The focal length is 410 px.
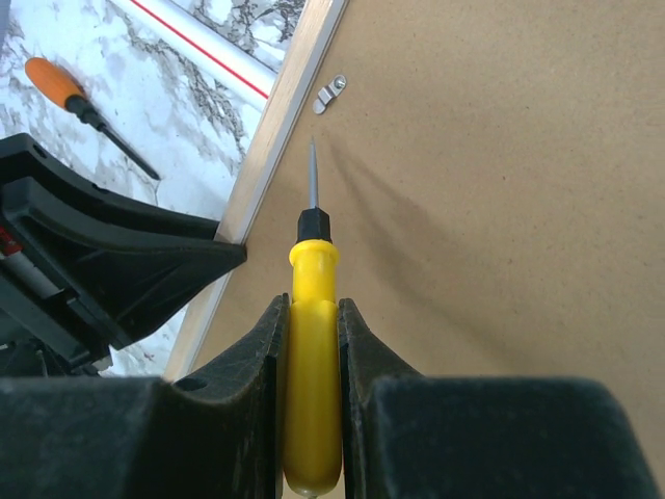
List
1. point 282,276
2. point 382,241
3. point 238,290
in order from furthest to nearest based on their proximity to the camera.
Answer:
point 238,290, point 282,276, point 382,241

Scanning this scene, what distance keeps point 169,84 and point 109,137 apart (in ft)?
0.263

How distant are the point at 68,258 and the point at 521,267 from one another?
0.636ft

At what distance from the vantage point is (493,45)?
0.520 feet

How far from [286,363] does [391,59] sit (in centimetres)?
14.3

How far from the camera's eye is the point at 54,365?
19.9 cm

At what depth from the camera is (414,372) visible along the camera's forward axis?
80 mm

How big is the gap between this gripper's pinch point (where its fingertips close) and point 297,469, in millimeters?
60

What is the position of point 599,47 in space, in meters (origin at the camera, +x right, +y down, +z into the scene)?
(0.092, -0.072, 0.141)

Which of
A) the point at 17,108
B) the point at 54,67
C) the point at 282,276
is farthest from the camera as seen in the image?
the point at 17,108

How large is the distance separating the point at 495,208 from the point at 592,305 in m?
0.052

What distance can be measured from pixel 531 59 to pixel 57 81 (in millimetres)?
396

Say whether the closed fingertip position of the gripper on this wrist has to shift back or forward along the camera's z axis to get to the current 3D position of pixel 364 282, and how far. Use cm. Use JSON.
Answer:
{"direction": "forward", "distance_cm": 6.0}

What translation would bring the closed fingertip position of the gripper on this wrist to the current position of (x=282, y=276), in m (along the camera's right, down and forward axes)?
(-0.026, -0.006, 0.091)

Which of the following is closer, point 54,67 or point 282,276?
point 282,276

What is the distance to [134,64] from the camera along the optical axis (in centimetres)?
33.5

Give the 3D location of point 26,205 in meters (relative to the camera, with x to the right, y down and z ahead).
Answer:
(-0.117, -0.018, 0.152)

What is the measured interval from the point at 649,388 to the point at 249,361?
5.92 inches

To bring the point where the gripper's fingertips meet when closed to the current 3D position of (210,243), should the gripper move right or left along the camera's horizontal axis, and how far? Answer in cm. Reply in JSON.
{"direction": "left", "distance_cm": 6.6}

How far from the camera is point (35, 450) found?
31mm

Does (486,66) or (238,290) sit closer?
(486,66)

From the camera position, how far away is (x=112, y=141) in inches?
14.18

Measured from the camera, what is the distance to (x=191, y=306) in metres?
0.283

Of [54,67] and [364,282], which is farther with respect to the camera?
[54,67]

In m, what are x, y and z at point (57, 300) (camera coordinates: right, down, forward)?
(-0.128, 0.022, 0.185)

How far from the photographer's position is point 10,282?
163 millimetres

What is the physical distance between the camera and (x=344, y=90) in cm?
19.7
